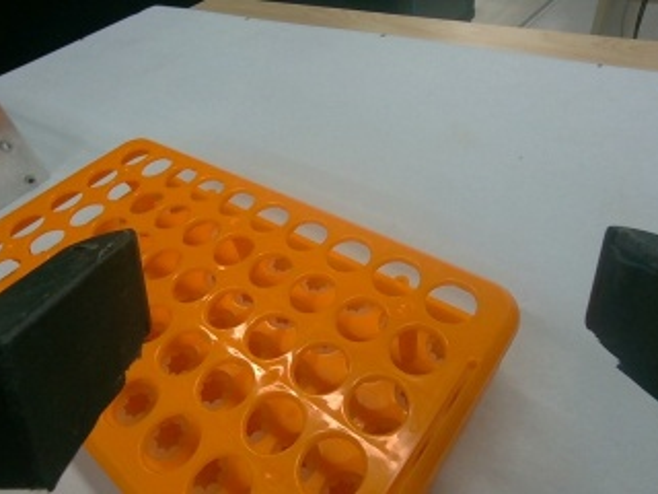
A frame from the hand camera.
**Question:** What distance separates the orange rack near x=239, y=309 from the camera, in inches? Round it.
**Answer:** 7in.

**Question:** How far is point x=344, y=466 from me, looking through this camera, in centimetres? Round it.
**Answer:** Around 13cm.

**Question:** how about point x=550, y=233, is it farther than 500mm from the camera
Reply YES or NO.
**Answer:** NO

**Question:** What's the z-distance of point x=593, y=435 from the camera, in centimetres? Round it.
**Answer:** That's 16cm.

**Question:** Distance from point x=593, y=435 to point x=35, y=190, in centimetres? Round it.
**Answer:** They're about 39cm apart.

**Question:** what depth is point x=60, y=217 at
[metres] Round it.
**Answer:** It's about 0.23m away.

